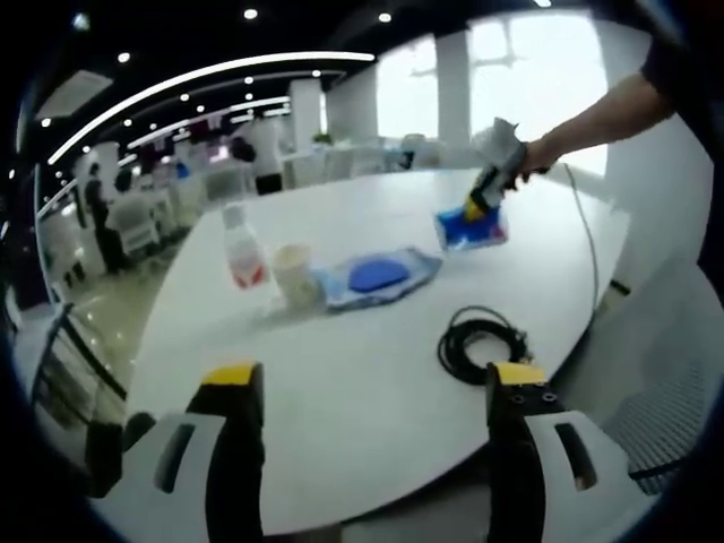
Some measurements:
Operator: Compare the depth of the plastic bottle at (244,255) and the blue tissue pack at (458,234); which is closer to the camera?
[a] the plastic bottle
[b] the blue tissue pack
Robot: a
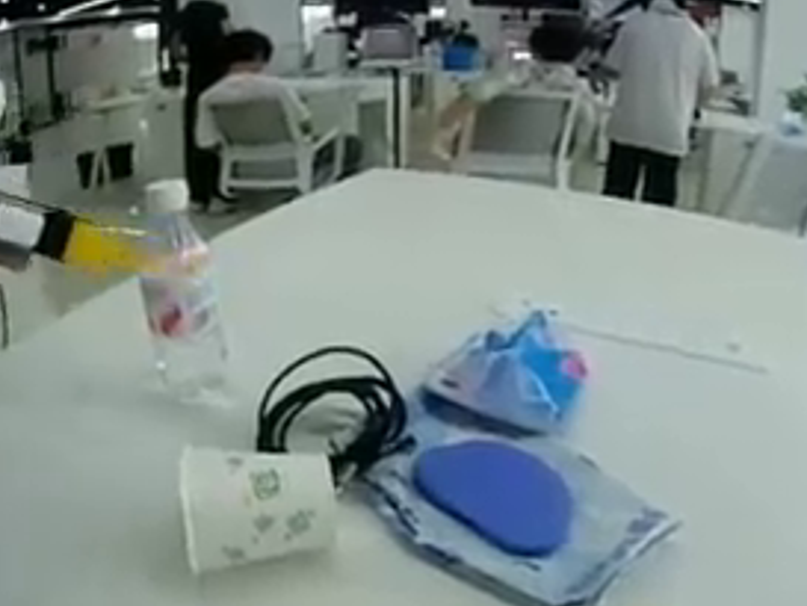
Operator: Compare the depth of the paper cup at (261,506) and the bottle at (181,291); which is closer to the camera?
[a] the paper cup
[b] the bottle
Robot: a
